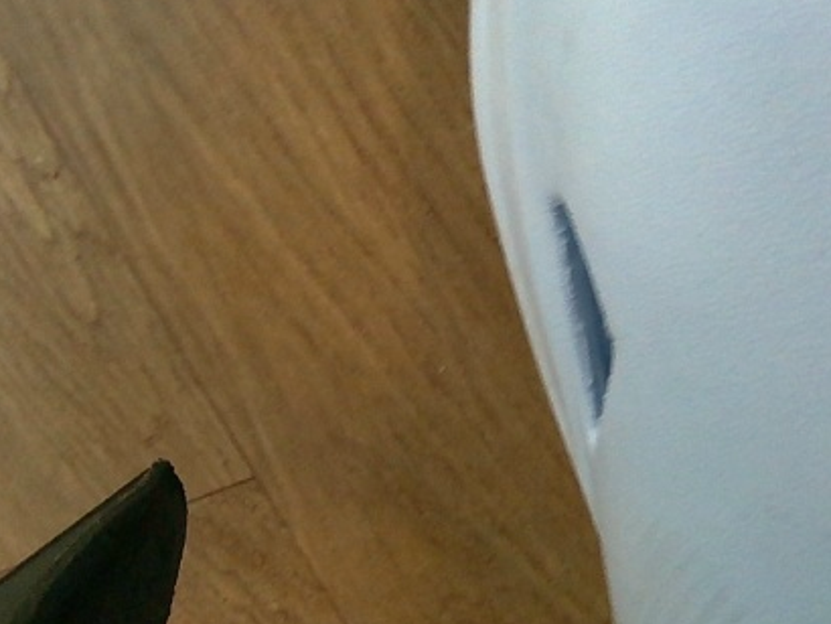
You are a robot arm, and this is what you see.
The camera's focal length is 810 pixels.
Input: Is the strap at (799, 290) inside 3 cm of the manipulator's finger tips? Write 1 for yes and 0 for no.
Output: 0
